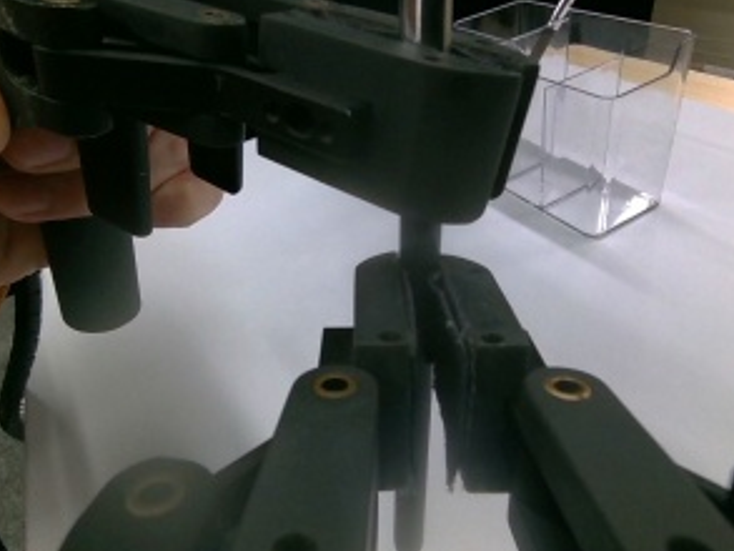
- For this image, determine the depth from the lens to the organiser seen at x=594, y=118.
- 10.6 inches
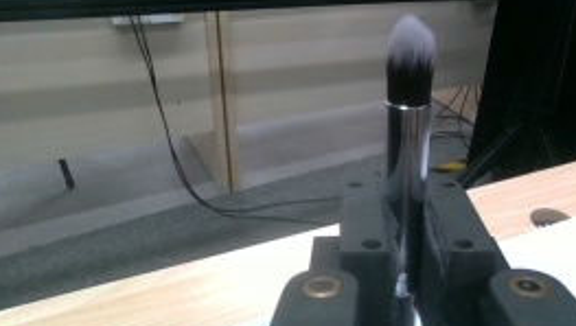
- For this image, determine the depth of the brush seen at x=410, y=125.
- 3.3 inches
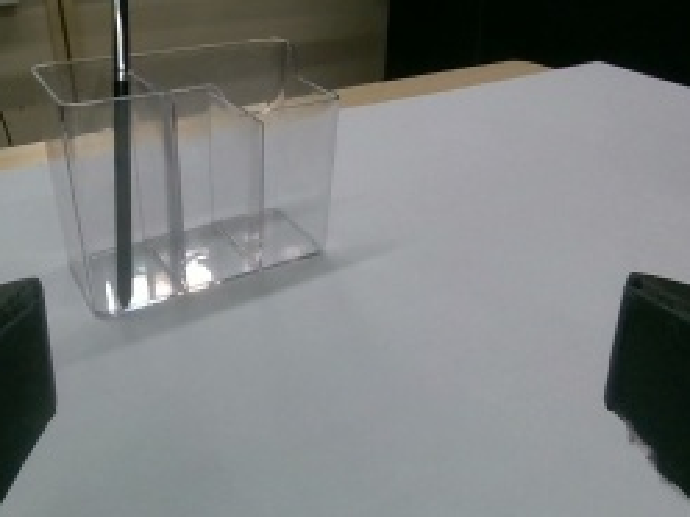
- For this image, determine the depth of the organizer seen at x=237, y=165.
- 10.5 inches
